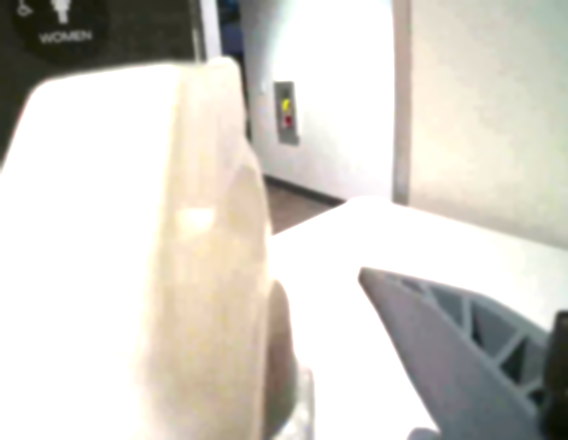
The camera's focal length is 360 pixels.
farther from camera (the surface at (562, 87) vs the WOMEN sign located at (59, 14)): the WOMEN sign located at (59, 14)
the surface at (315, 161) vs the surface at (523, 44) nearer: the surface at (523, 44)
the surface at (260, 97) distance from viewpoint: 3.60m
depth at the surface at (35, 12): 0.85m
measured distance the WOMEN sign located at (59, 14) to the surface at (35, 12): 0.07m
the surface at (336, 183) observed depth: 3.10m
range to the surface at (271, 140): 3.69m
